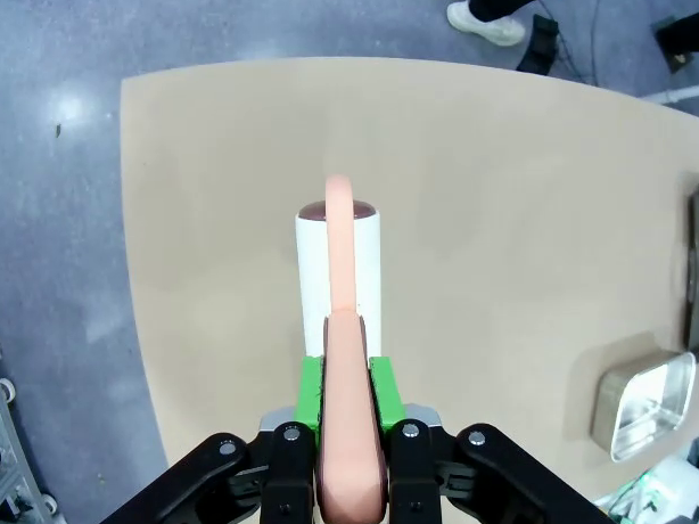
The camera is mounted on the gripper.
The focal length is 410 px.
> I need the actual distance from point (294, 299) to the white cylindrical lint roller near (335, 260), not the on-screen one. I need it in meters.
0.207 meters
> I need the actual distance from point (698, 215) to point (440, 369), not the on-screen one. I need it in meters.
0.478 meters
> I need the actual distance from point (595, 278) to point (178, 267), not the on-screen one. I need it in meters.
0.460 meters
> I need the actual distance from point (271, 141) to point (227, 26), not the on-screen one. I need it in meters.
1.003 meters
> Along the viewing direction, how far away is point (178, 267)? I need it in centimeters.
34.3 centimeters
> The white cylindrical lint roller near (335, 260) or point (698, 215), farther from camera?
Point (698, 215)
